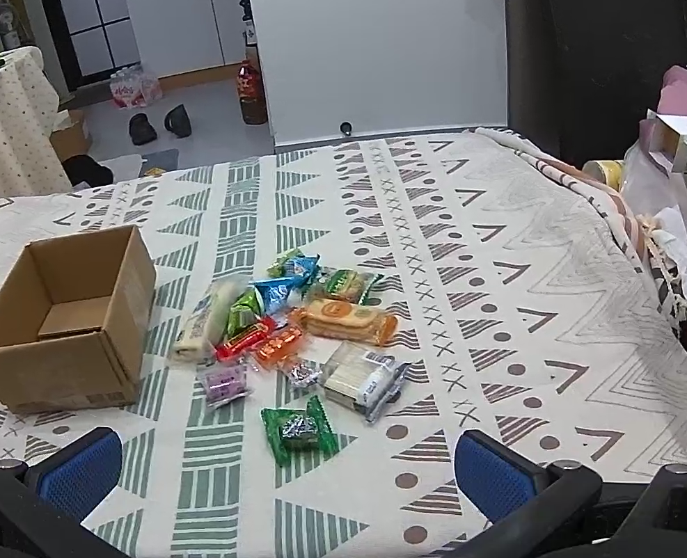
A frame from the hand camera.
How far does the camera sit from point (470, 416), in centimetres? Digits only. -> 41.2
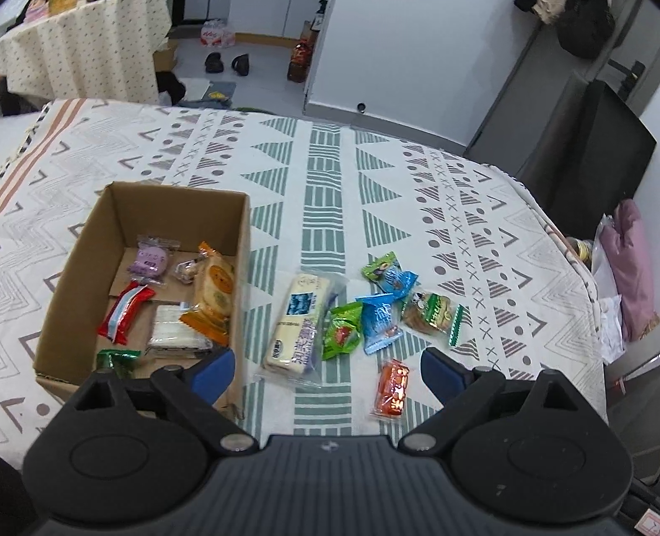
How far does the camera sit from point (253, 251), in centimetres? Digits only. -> 35.3
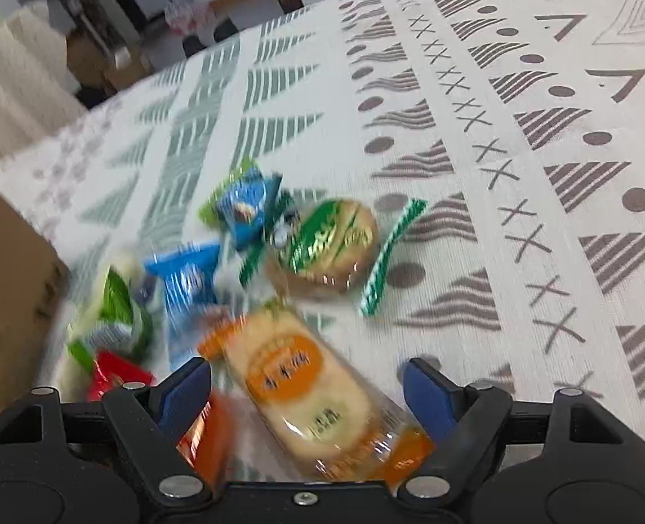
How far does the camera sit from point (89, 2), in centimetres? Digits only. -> 228.8
